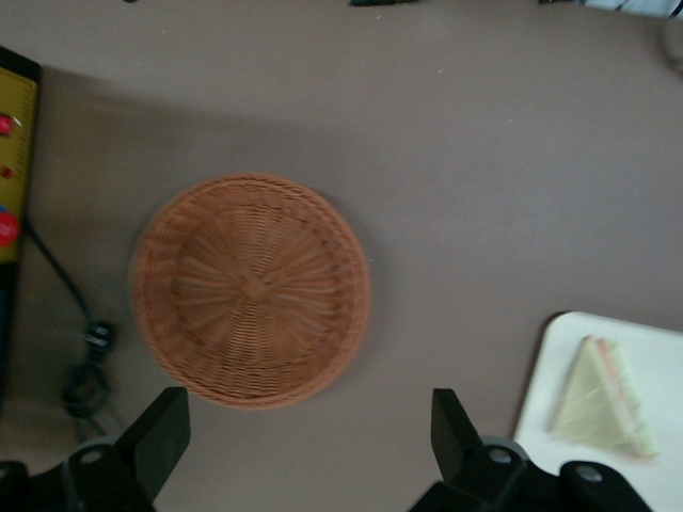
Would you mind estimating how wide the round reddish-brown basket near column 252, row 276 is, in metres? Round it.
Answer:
0.29 m or so.
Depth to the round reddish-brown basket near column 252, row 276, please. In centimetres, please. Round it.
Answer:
Looks like 54 cm.
